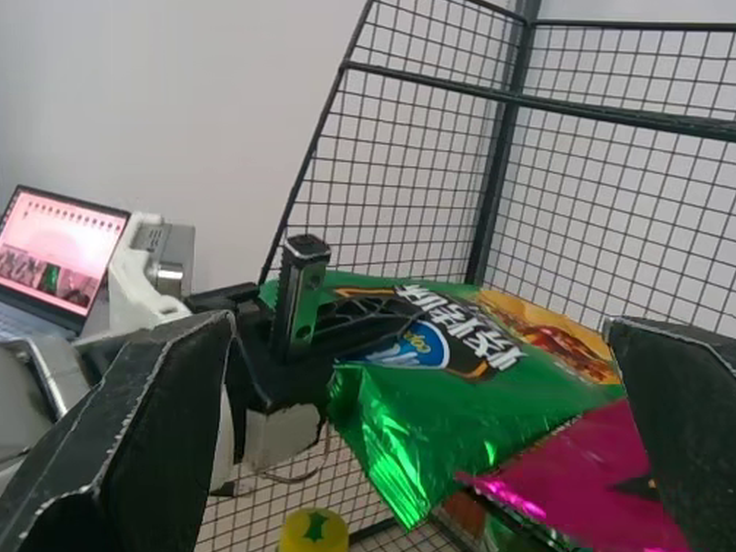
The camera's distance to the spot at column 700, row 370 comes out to 7.8 cm.
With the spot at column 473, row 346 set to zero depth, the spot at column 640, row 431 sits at -12.9 cm.
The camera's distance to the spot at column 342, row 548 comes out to 22.9 cm.
